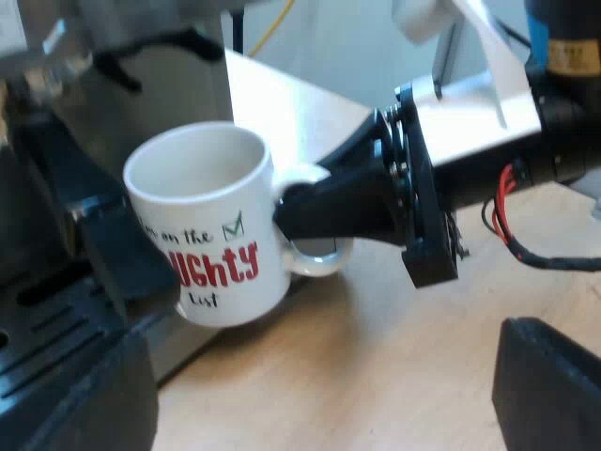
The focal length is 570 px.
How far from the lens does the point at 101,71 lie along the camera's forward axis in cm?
32.9

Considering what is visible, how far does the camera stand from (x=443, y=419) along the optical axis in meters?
0.39

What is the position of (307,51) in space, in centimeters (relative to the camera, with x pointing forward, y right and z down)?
(145.0, -0.1, -47.8)

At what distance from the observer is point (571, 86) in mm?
256

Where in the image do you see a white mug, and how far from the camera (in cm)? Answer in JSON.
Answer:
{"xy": [202, 221], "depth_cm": 28.6}

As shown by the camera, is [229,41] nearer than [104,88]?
No

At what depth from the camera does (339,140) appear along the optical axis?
669 mm

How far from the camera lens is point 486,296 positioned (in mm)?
482

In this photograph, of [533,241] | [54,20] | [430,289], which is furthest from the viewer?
[533,241]

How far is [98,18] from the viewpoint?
242mm

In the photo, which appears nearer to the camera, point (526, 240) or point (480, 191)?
point (480, 191)

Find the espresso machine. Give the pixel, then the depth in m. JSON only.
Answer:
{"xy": [155, 85], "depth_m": 0.425}

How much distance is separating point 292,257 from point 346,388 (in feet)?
0.37

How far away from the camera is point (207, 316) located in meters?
0.34

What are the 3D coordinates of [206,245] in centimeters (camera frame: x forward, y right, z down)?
(29.8, -5.3, 0.3)

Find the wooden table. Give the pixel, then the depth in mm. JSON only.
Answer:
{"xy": [376, 376], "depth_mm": 409}

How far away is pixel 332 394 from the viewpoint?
1.295ft

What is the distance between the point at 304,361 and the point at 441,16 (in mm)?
254

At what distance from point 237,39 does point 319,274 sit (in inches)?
40.59

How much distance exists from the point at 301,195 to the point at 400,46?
111.7 cm
